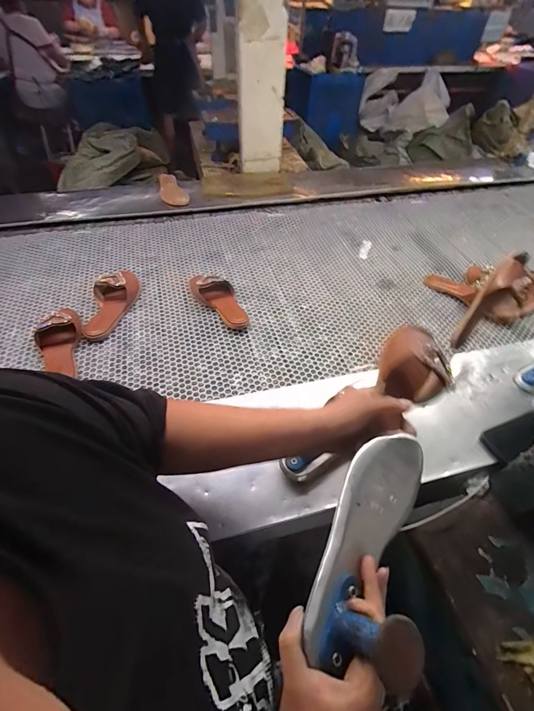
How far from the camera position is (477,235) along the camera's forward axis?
1205 millimetres

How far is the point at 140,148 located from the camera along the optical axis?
2.389 metres

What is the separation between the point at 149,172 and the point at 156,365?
194.4 cm

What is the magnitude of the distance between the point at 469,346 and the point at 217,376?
61.0 centimetres

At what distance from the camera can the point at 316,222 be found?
1219 millimetres

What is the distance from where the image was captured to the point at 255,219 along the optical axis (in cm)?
121.6

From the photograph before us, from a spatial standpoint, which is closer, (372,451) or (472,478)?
(372,451)

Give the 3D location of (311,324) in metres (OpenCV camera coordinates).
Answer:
(0.115, -0.080, 0.876)

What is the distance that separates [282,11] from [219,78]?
0.973 metres

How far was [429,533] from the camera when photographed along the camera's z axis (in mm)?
542

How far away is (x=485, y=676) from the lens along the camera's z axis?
1.453 ft

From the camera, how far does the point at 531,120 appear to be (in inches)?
53.46

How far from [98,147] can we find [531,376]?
2511 mm

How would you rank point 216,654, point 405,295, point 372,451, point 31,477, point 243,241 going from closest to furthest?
point 31,477 → point 216,654 → point 372,451 → point 405,295 → point 243,241

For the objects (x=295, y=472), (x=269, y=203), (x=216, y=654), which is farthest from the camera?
(x=269, y=203)

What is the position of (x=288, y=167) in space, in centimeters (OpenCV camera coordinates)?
(9.5, -83.1, 149.9)

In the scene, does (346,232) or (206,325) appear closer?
(206,325)

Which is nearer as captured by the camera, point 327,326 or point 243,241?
point 327,326

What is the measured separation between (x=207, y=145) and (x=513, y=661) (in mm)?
1993

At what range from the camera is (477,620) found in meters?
0.475

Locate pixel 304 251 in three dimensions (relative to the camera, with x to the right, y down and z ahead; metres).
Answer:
(0.121, -0.335, 1.093)

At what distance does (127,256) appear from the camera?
1068 mm

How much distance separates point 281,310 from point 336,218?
0.538 metres
